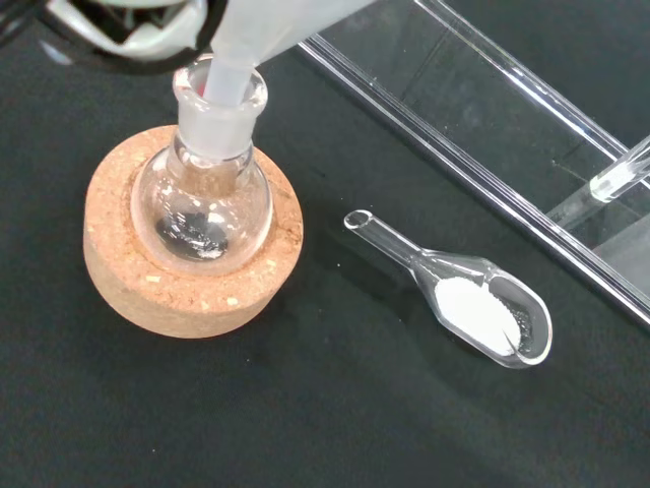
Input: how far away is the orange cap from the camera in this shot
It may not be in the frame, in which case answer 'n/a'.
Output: n/a
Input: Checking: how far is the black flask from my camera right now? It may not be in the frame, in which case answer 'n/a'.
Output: n/a
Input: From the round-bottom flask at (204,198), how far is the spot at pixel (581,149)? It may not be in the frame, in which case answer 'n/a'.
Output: ~253 millimetres.
